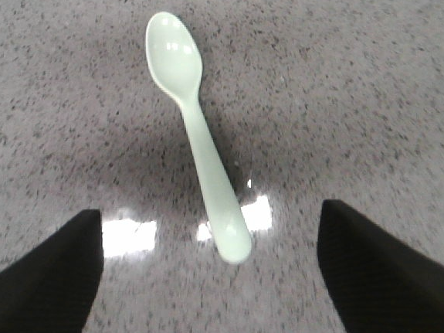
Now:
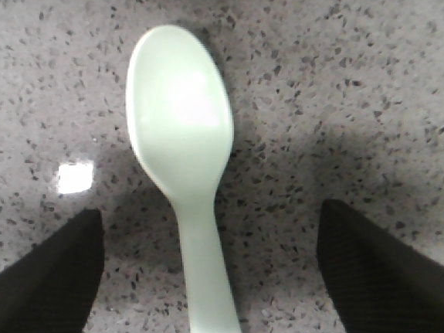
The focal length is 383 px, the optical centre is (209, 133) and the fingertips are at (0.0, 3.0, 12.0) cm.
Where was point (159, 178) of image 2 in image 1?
[163, 84]
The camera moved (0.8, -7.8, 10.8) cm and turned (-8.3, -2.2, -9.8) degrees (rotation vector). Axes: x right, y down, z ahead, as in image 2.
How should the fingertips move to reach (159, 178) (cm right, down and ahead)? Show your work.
Same point in image 1: (163, 84)
Lens distortion: small
Without the rotation = (163, 84) rotated by (8.3, 2.2, 9.8) degrees = (191, 21)
Parallax in y = 21 − 178 = -157 px
Pixels from centre = 21 − 133 = -112 px
Depth = (focal length × move down − pixels from centre × move ahead) ÷ parallax = (383 × (-7.8) − (-112) × 10.8) ÷ (-157) = (-2987.4 − (-1209.6)) ÷ (-157) = -1777.8 ÷ (-157) = 11.3 cm
Right of the camera = (x − centre x) × depth ÷ focal length = (159 − 209) × 11.3 ÷ 383 = -1.5 cm
Down from the camera = (y − centre y) × depth ÷ focal length = (178 − 133) × 11.3 ÷ 383 = 1.3 cm
From the fingertips = (right, down, depth) − fingertips = (-1.5, 1.3, 11.3) − (0.0, 3.0, 12.0) = (-1.5, -1.7, -0.7) cm
If I closed now, would that point be between the fingertips? no
